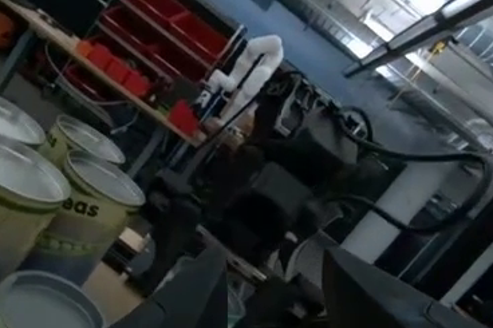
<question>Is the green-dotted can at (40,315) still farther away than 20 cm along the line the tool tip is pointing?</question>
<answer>no</answer>
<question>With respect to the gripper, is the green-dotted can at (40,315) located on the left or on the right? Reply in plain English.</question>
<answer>With the gripper as reference, the green-dotted can at (40,315) sits to the left.</answer>
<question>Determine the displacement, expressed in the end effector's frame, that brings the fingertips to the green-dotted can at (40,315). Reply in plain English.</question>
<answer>In the end effector's own frame, reaching the green-dotted can at (40,315) takes a move of 11.5 cm to the left, 8.1 cm down and 9.4 cm forward.</answer>
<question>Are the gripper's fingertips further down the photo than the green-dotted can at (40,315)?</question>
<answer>No.</answer>
